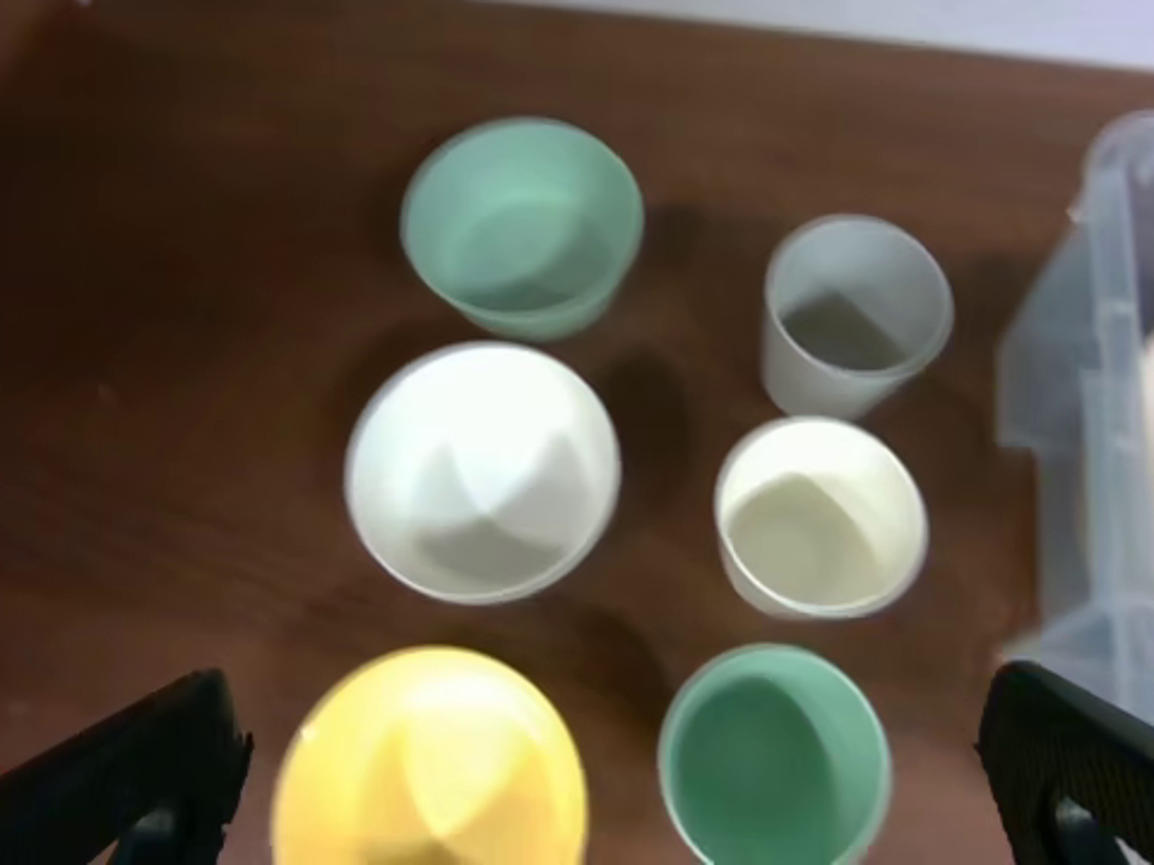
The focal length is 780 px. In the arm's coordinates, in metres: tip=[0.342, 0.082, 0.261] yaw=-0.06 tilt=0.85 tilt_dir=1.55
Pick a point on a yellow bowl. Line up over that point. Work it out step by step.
Yellow bowl: at (431, 767)
Spot straight below the gripper: (642, 746)
Error right in the image ~ -0.095 m
Error up in the image ~ -0.010 m
Image right, in the arm's axes = (cos(yaw), sin(yaw)) = (cos(-0.06), sin(-0.06)) = (0.998, -0.060)
Image up, in the arm's axes = (-sin(yaw), cos(yaw)) = (0.060, 0.998)
Move = error right * image right + error up * image up = -0.095 * (0.998, -0.060) + (-0.010) * (0.060, 0.998) = (-0.095, -0.004) m
Goal = tip + move = (0.342, 0.082) + (-0.095, -0.004) = (0.247, 0.078) m
Distance to move = sqrt((-0.095)**2 + (-0.004)**2) = 0.095 m
Already lined up (within 0.02 m)? 0.095 >= 0.02, so no
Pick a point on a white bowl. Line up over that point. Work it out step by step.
White bowl: at (484, 469)
Spot straight below the gripper: (642, 746)
Error right in the image ~ -0.081 m
Error up in the image ~ 0.130 m
Image right, in the arm's axes = (cos(yaw), sin(yaw)) = (cos(-0.06), sin(-0.06)) = (0.998, -0.060)
Image up, in the arm's axes = (-sin(yaw), cos(yaw)) = (0.060, 0.998)
Move = error right * image right + error up * image up = -0.081 * (0.998, -0.060) + 0.130 * (0.060, 0.998) = (-0.073, 0.135) m
Goal = tip + move = (0.342, 0.082) + (-0.073, 0.135) = (0.269, 0.217) m
Distance to move = sqrt((-0.073)**2 + 0.135**2) = 0.153 m
Already lined up (within 0.02 m)? 0.153 >= 0.02, so no
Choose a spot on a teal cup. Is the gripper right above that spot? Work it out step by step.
Teal cup: at (775, 755)
Spot straight below the gripper: (642, 746)
Error right in the image ~ 0.056 m
Error up in the image ~ -0.003 m
Image right, in the arm's axes = (cos(yaw), sin(yaw)) = (cos(-0.06), sin(-0.06)) = (0.998, -0.060)
Image up, in the arm's axes = (-sin(yaw), cos(yaw)) = (0.060, 0.998)
Move = error right * image right + error up * image up = 0.056 * (0.998, -0.060) + (-0.003) * (0.060, 0.998) = (0.056, -0.006) m
Goal = tip + move = (0.342, 0.082) + (0.056, -0.006) = (0.398, 0.076) m
Distance to move = sqrt(0.056**2 + (-0.006)**2) = 0.056 m
Lined up (within 0.02 m)? 0.056 >= 0.02, so no
